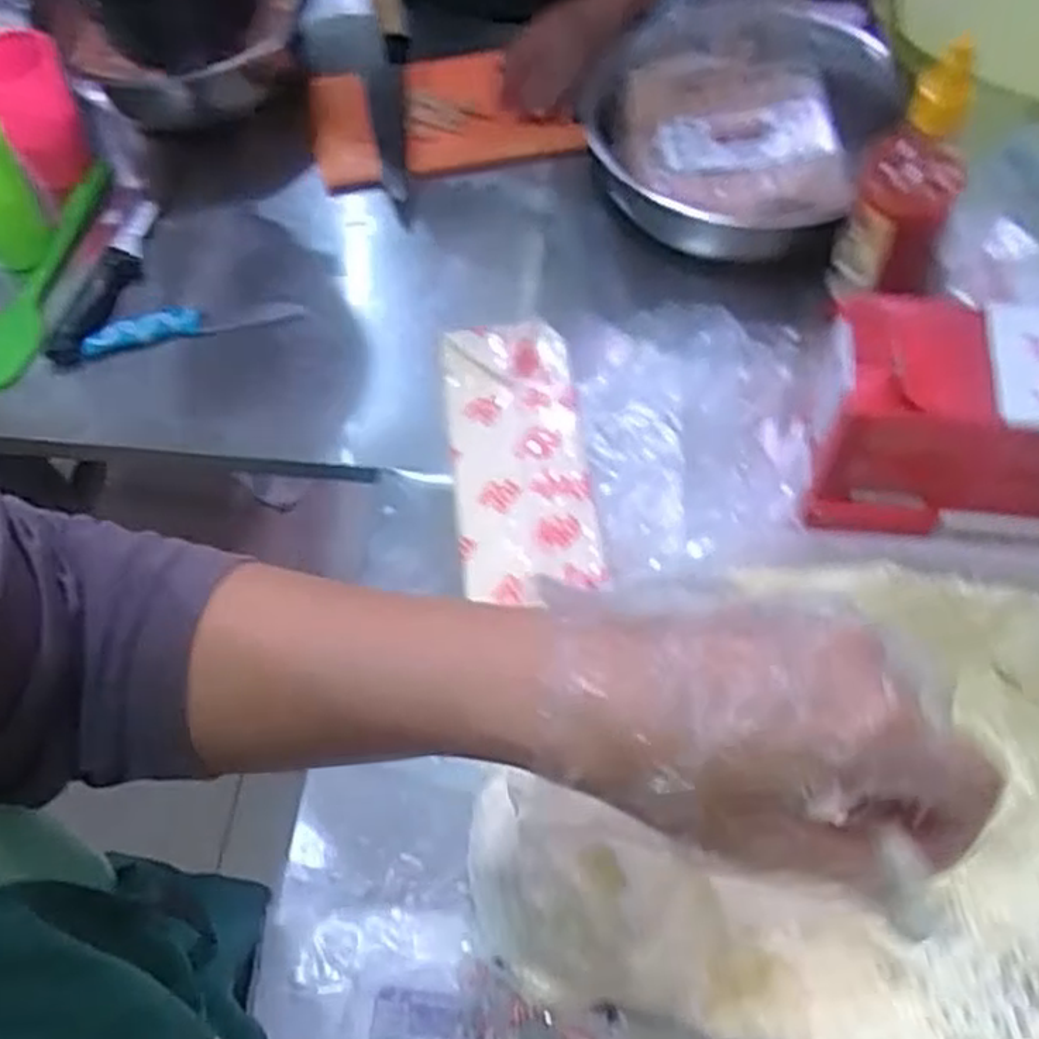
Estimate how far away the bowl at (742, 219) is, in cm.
79.2
